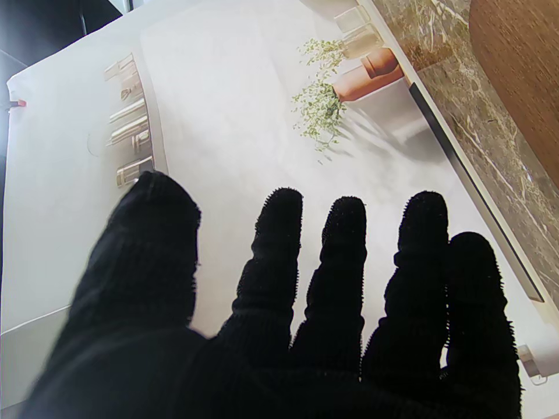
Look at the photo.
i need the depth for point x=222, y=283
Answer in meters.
0.713 m

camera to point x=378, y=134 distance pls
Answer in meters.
0.678 m

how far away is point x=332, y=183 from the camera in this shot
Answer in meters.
0.687 m

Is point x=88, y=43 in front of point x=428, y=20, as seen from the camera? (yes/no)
no

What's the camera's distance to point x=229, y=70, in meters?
0.894 m

